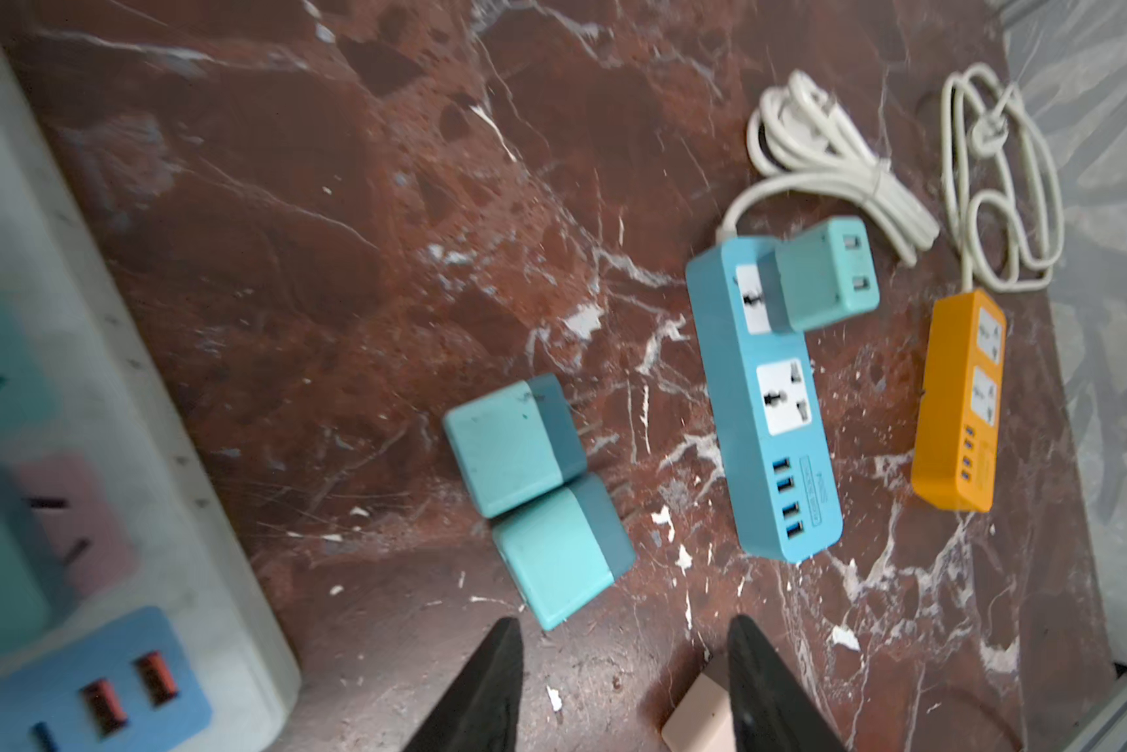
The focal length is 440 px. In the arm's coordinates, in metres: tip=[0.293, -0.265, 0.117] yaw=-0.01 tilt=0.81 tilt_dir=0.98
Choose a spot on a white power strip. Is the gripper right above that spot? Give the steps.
White power strip: at (115, 423)
Spot straight below the gripper: (518, 570)
Error right in the picture ≈ -0.110 m
Error up in the picture ≈ 0.045 m
Picture right, in the arm's axes = (cos(yaw), sin(yaw)) = (cos(-0.01), sin(-0.01)) = (1.000, -0.010)
Picture up, in the arm's axes = (-sin(yaw), cos(yaw)) = (0.010, 1.000)
Move = error right * picture right + error up * picture up = -0.110 * (1.000, -0.010) + 0.045 * (0.010, 1.000) = (-0.110, 0.046) m
Target = tip + move = (0.293, -0.265) + (-0.110, 0.046) = (0.183, -0.219) m
Distance to move = sqrt((-0.110)^2 + 0.046^2) = 0.119 m
Lined up (within 0.02 m)? 0.119 >= 0.02, so no
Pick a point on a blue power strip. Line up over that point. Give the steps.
Blue power strip: at (769, 429)
Spot straight below the gripper: (518, 570)
Error right in the picture ≈ 0.124 m
Error up in the picture ≈ 0.053 m
Picture right, in the arm's axes = (cos(yaw), sin(yaw)) = (cos(-0.01), sin(-0.01)) = (1.000, -0.010)
Picture up, in the arm's axes = (-sin(yaw), cos(yaw)) = (0.010, 1.000)
Move = error right * picture right + error up * picture up = 0.124 * (1.000, -0.010) + 0.053 * (0.010, 1.000) = (0.125, 0.052) m
Target = tip + move = (0.293, -0.265) + (0.125, 0.052) = (0.418, -0.213) m
Distance to move = sqrt(0.125^2 + 0.052^2) = 0.135 m
Lined up before moving (within 0.02 m)? 0.135 >= 0.02, so no
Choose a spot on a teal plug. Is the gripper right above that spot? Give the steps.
Teal plug: at (821, 271)
Spot straight below the gripper: (518, 570)
Error right in the picture ≈ 0.122 m
Error up in the picture ≈ 0.117 m
Picture right, in the arm's axes = (cos(yaw), sin(yaw)) = (cos(-0.01), sin(-0.01)) = (1.000, -0.010)
Picture up, in the arm's axes = (-sin(yaw), cos(yaw)) = (0.010, 1.000)
Move = error right * picture right + error up * picture up = 0.122 * (1.000, -0.010) + 0.117 * (0.010, 1.000) = (0.123, 0.116) m
Target = tip + move = (0.293, -0.265) + (0.123, 0.116) = (0.416, -0.149) m
Distance to move = sqrt(0.123^2 + 0.116^2) = 0.169 m
Lined up (within 0.02 m)? 0.169 >= 0.02, so no
